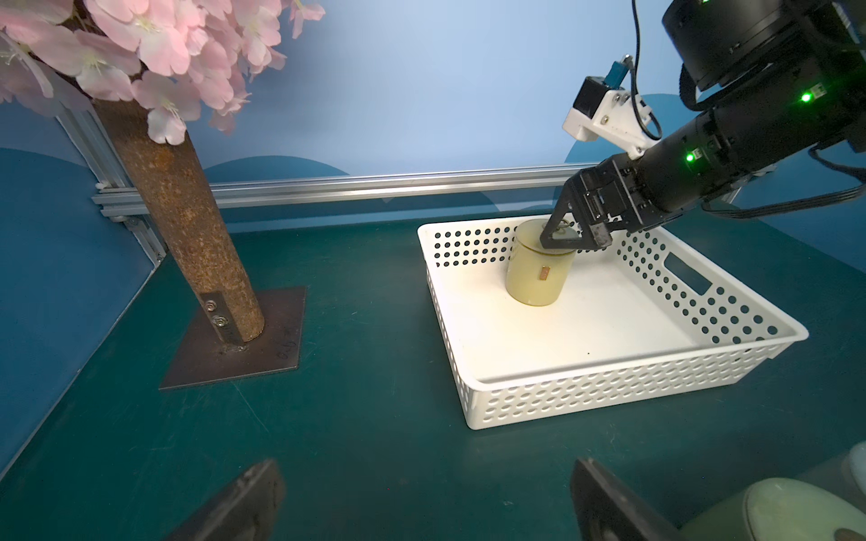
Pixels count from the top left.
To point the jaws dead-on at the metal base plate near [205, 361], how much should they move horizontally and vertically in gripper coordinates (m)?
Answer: Left 0.245 meters, down 0.125 meters.
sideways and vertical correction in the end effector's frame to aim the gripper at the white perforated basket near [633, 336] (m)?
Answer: Right 0.252 meters, down 0.123 meters.
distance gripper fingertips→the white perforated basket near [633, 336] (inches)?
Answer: 14.7 inches.
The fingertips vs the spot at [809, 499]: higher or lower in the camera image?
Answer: Higher.
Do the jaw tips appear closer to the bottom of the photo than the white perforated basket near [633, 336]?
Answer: Yes.
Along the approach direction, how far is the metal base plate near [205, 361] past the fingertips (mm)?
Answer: 206 millimeters.
